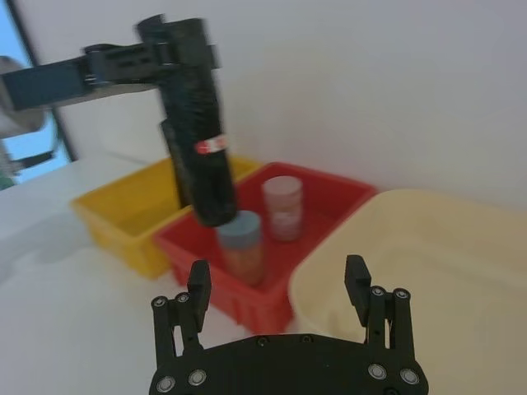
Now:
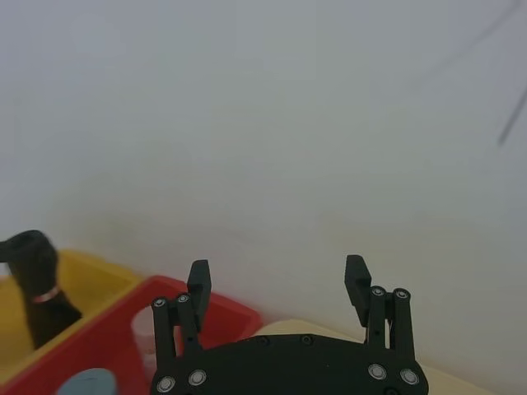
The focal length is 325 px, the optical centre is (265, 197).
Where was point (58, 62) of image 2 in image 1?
out of view
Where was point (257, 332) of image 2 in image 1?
[373, 196]
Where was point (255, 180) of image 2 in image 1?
[377, 50]
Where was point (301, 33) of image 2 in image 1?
out of view
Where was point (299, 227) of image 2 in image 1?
[419, 94]
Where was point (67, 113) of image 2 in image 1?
[197, 15]
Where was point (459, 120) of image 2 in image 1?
out of view
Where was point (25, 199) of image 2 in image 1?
[159, 106]
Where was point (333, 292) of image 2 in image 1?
[450, 161]
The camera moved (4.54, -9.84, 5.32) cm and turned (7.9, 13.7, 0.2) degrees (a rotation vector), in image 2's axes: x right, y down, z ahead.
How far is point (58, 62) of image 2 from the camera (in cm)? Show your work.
Match in image 1: out of view, so can't triangulate
Estimated depth ≈ 41.1 cm
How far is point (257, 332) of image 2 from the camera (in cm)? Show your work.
Match in image 1: (373, 196)
Lens distortion: small
Without the rotation = (373, 196) rotated by (-7.9, -13.7, -0.2) degrees = (292, 240)
Parallax in y = 240 − 332 = -92 px
Pixels from centre = 240 − 197 = 43 px
Depth = (focal length × move down − pixels from centre × move ahead) ÷ parallax = (325 × (-9.84) − 43 × 5.32) ÷ (-92) = (-3198 − 228.76) ÷ (-92) = -3426.76 ÷ (-92) = 37.2 cm
